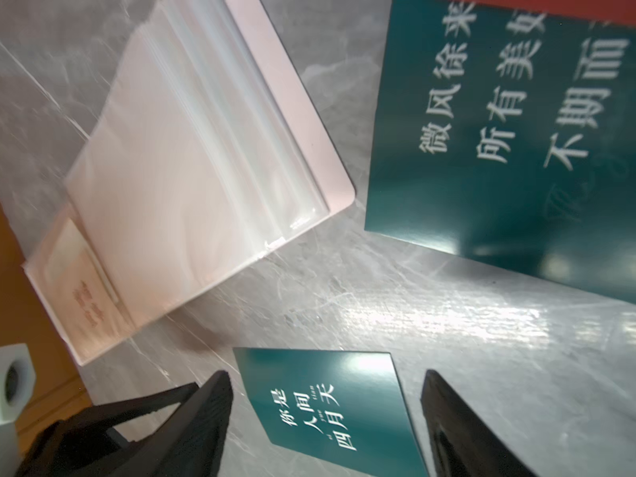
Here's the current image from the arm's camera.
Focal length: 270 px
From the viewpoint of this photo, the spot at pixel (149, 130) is 18.3 cm away.
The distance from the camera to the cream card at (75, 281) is 31.4 cm.
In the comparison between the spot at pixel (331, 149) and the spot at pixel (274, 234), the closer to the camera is the spot at pixel (331, 149).
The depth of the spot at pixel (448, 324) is 13.0 cm.
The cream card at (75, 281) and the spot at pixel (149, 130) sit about 23.8 cm from each other.
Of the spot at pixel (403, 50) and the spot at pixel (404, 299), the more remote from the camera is the spot at pixel (404, 299).
